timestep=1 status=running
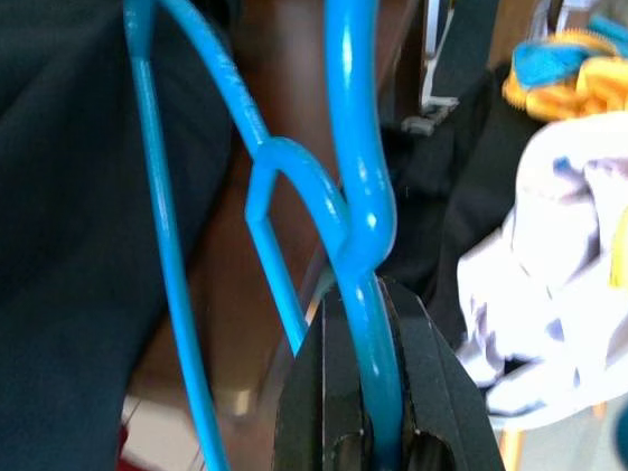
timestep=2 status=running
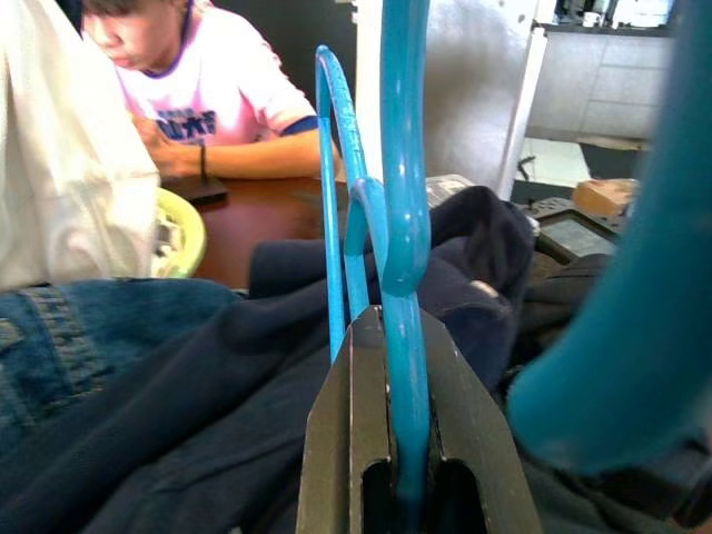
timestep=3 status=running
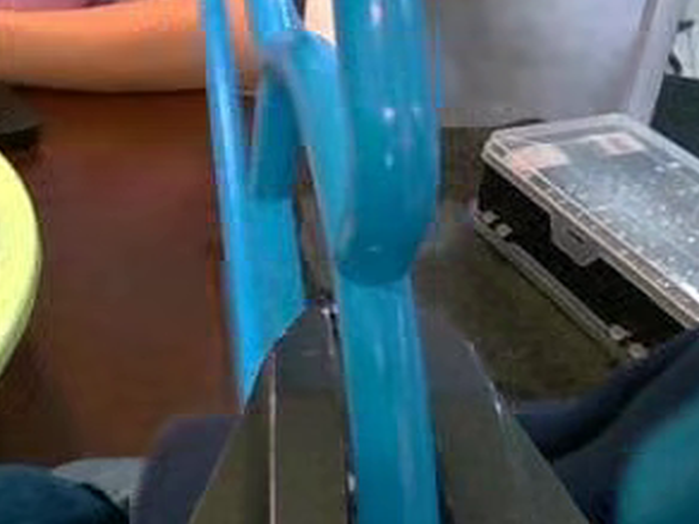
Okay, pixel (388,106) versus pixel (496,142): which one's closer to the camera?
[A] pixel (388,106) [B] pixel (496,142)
[A] pixel (388,106)
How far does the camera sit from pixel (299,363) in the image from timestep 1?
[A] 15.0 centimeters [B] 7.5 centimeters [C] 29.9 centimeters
[B] 7.5 centimeters
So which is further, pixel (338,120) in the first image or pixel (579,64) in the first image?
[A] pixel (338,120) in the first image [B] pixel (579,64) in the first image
[B] pixel (579,64) in the first image
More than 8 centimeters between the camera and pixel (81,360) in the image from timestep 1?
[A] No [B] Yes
[B] Yes
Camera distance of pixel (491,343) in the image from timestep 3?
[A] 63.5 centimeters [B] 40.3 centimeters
[B] 40.3 centimeters
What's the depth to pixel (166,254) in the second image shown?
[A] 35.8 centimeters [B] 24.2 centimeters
[A] 35.8 centimeters
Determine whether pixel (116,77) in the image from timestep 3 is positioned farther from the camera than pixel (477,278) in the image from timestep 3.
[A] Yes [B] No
[A] Yes
